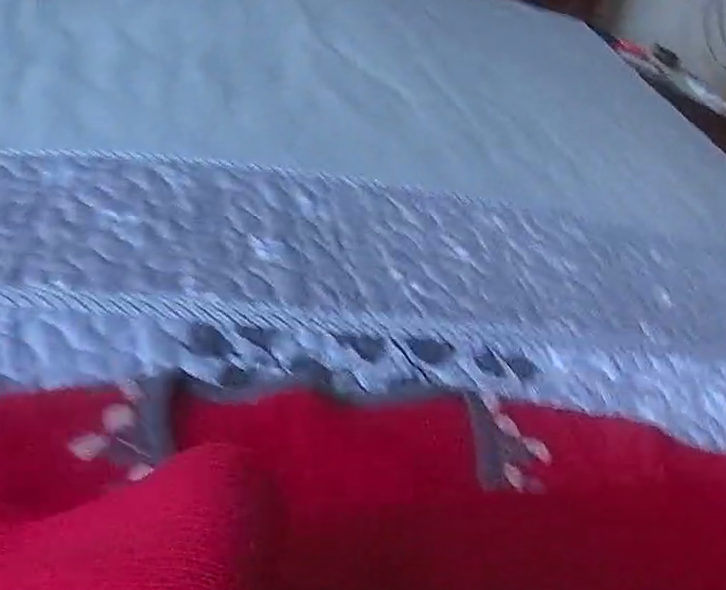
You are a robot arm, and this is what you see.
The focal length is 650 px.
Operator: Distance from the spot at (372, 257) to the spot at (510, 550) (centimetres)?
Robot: 21.1cm.
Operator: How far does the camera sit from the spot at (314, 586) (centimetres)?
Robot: 21.3cm.
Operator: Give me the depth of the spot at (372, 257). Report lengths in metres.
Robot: 0.409m.
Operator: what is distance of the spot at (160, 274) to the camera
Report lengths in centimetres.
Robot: 34.0cm.
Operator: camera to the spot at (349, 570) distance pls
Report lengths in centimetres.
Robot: 22.4cm.
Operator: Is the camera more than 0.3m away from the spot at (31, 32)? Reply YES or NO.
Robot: YES.
